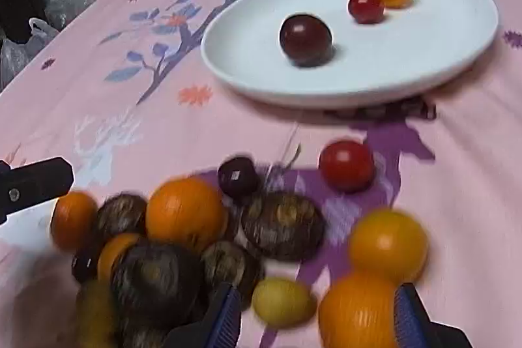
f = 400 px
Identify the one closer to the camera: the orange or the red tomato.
orange
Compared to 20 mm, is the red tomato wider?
yes
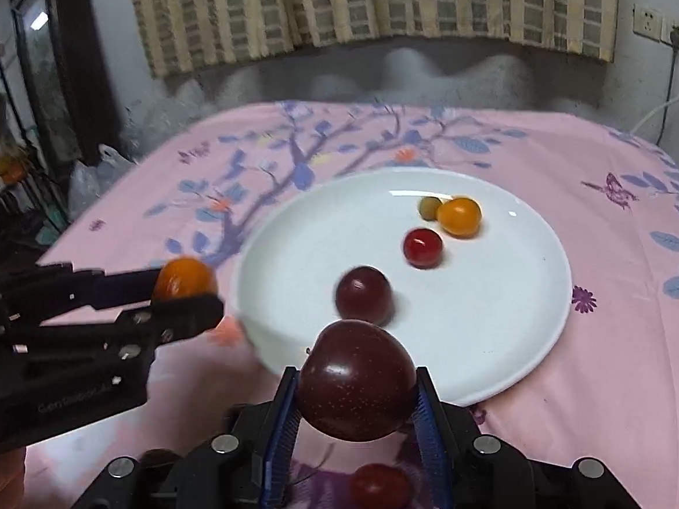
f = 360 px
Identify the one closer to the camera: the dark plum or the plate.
dark plum
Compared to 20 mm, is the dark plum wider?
yes
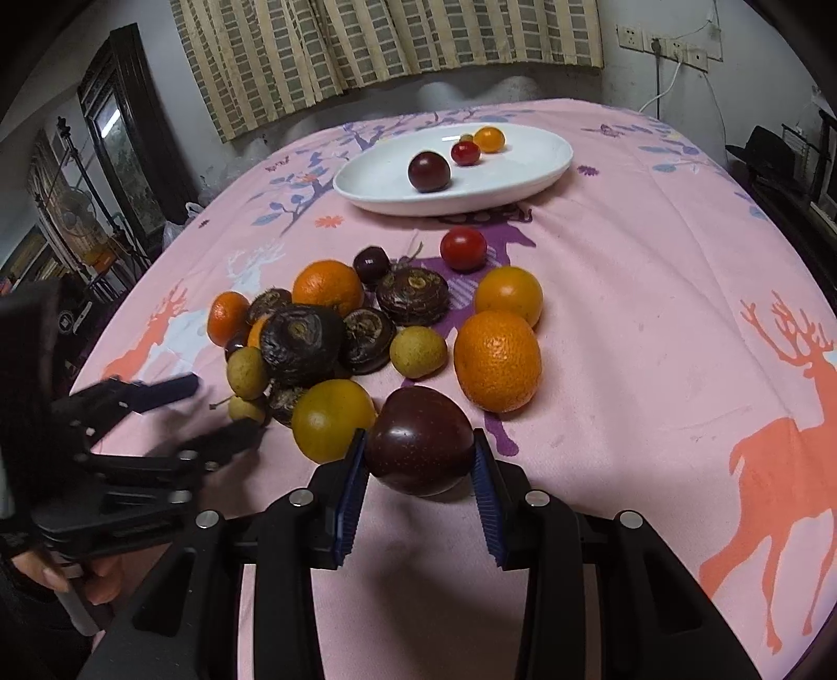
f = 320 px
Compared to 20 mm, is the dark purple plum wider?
yes
